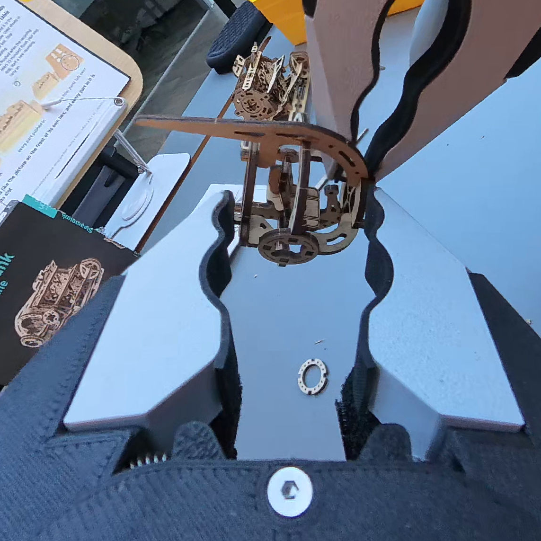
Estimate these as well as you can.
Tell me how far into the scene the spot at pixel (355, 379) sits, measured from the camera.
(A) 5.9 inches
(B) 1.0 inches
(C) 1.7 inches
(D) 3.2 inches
D
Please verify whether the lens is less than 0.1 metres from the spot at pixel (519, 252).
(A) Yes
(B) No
B
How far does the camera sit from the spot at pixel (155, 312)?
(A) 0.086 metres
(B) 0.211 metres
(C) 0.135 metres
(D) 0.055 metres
A
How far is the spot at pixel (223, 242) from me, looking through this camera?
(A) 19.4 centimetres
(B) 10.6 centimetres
B
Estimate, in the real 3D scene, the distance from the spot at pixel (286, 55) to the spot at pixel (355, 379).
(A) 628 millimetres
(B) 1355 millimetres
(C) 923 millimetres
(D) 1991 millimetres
A
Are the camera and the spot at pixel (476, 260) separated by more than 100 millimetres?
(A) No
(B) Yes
B
